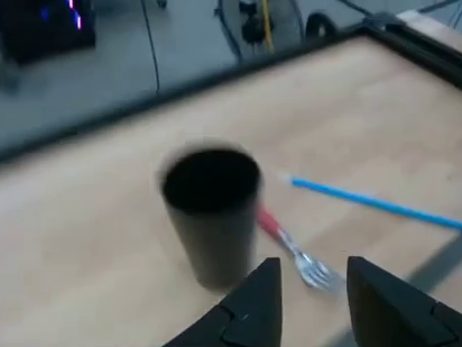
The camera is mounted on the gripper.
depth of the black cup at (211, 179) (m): 0.306
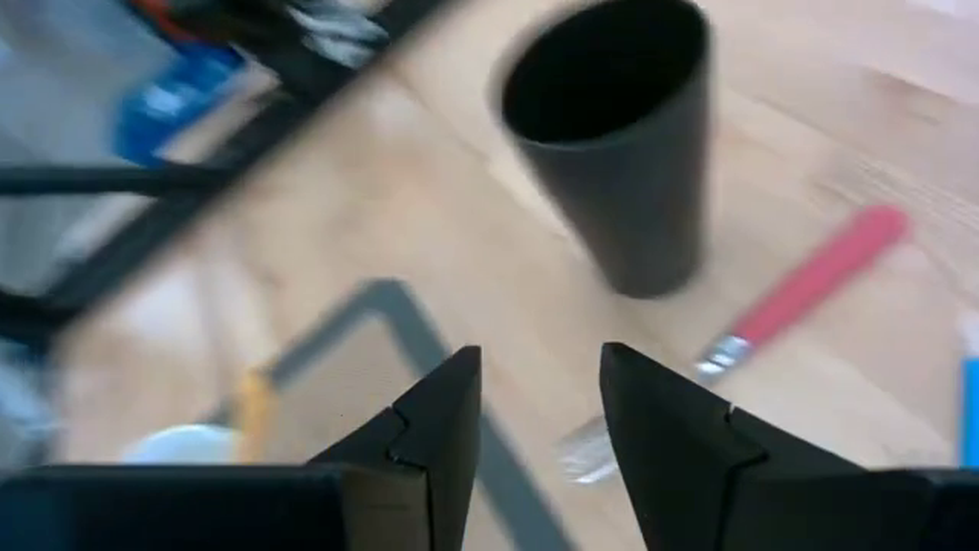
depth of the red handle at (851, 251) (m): 0.227
